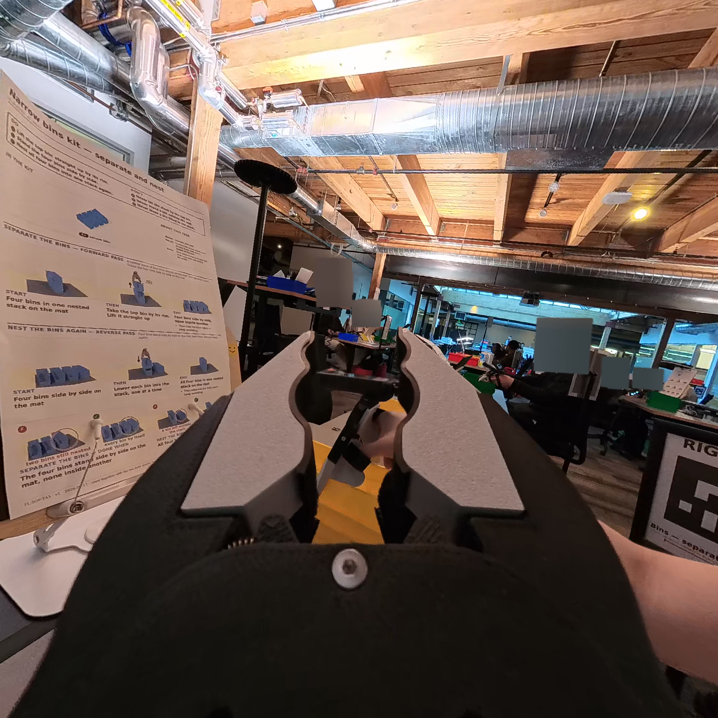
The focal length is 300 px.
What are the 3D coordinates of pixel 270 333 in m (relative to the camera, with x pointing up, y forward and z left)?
(0.282, 3.322, 0.979)

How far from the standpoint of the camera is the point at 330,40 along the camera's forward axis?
2.098 metres

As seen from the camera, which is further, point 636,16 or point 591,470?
point 591,470

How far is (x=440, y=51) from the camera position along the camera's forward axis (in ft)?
6.325

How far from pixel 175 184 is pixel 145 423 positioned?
4.828 meters

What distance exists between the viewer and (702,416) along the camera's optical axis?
3.753 metres

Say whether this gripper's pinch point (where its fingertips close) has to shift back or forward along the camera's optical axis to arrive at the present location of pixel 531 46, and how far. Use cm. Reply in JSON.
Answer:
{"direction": "forward", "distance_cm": 163.5}

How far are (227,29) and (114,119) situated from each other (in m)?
1.605

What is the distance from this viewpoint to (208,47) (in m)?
2.262

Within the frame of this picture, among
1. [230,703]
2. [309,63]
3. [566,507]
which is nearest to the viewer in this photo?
[230,703]

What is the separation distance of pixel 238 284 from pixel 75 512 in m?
2.745

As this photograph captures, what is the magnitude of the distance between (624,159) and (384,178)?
3.036 meters

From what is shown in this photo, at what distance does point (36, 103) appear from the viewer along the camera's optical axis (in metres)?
2.598

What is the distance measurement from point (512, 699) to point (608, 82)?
290.2cm

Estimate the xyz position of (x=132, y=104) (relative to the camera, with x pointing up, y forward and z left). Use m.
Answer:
(2.416, 2.860, 2.146)

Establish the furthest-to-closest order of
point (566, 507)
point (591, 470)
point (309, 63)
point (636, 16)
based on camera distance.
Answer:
point (591, 470) → point (309, 63) → point (636, 16) → point (566, 507)

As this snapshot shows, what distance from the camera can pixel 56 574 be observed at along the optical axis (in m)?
0.378

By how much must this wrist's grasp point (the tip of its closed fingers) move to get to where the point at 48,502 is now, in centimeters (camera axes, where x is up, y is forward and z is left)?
(-15.9, 15.2, 31.4)

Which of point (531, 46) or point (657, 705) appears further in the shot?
point (531, 46)

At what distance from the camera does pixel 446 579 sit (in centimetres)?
4.9

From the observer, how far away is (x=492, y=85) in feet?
9.062

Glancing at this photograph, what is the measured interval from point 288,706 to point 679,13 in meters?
2.770

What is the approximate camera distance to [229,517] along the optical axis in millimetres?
62

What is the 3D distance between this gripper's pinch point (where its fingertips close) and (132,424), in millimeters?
389

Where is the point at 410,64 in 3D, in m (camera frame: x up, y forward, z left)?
(2.033, 2.082, -0.353)

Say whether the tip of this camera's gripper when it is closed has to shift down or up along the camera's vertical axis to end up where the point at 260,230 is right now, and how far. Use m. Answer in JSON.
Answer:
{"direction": "up", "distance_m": 0.864}

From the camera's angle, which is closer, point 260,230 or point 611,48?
point 260,230
